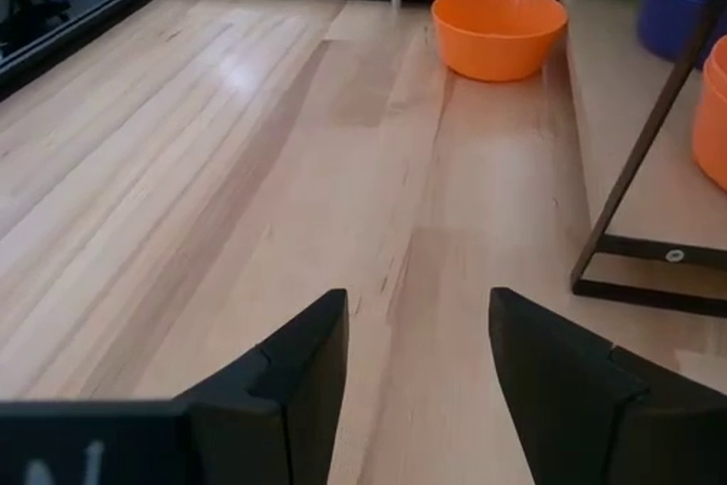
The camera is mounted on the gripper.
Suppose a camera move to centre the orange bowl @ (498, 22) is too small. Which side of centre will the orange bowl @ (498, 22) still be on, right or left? right
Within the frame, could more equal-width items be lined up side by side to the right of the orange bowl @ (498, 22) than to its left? no
